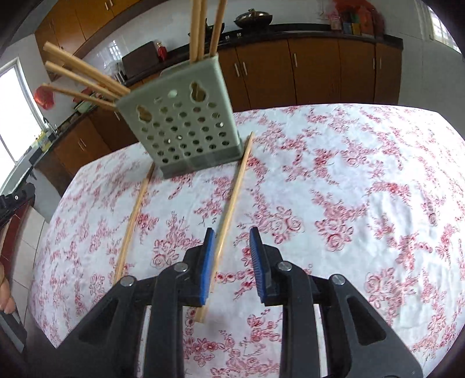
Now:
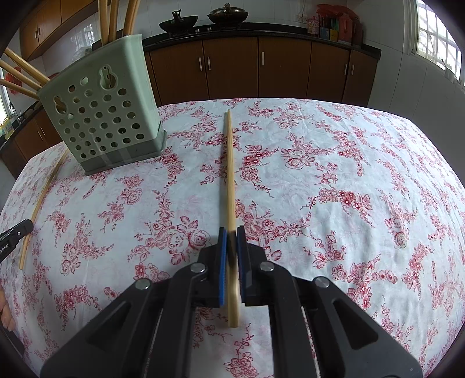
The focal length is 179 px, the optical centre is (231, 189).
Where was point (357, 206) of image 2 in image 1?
[400, 194]
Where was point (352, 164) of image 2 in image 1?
[394, 160]
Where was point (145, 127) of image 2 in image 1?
[231, 135]
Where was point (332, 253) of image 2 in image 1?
[386, 228]
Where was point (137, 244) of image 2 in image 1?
[241, 232]
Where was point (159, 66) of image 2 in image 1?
hidden
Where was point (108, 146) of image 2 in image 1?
[193, 151]
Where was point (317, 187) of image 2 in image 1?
[371, 180]
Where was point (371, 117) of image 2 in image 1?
[405, 116]
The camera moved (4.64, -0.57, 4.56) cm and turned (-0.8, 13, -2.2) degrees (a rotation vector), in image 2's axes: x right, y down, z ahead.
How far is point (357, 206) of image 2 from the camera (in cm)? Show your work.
Same point in image 1: (400, 194)
Lens distortion: too large to triangulate
Estimated depth ~ 13.9 cm
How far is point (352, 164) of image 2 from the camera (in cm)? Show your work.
Same point in image 1: (394, 160)
Lens distortion: too large to triangulate
Estimated depth ~ 17.8 cm
